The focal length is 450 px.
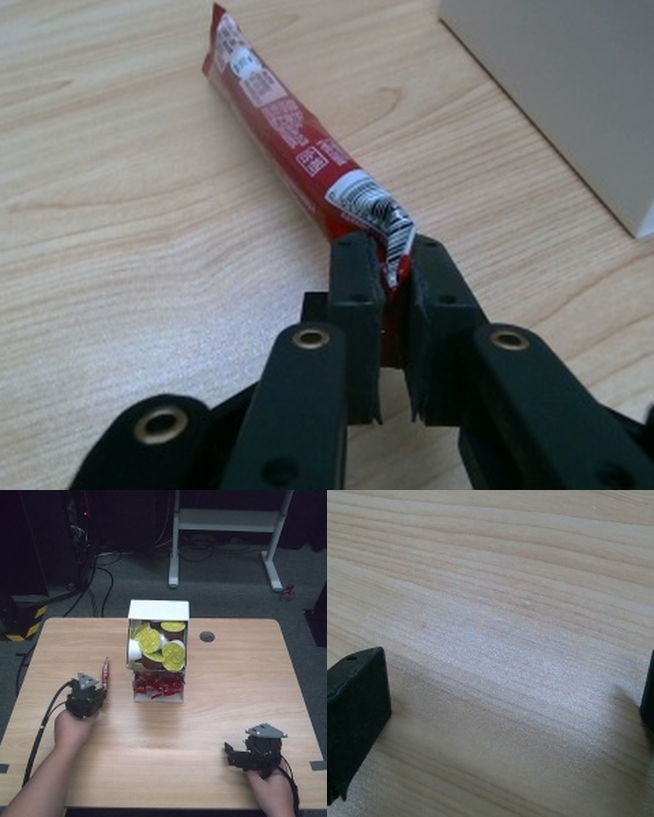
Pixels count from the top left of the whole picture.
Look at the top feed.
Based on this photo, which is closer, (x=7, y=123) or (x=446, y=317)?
(x=446, y=317)

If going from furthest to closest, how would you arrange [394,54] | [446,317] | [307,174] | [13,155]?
1. [394,54]
2. [13,155]
3. [307,174]
4. [446,317]

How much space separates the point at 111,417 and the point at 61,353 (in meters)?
0.024

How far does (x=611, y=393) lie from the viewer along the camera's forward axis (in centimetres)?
11.0

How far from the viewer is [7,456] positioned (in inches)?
4.27

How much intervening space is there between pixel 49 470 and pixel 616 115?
174 mm

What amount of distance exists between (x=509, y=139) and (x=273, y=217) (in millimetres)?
88

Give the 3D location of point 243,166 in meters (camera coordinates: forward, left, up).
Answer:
(0.153, 0.028, 0.027)

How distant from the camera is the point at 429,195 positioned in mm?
144

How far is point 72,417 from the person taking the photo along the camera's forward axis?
11.2 cm

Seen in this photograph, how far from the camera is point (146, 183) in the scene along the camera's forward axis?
0.150 metres

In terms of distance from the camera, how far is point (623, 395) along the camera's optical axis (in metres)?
0.109

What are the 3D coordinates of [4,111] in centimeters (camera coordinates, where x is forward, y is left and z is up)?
(17.1, 12.2, 5.1)

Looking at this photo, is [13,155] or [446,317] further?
[13,155]

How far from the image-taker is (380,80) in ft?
0.567

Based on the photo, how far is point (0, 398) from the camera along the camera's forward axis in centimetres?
11.5
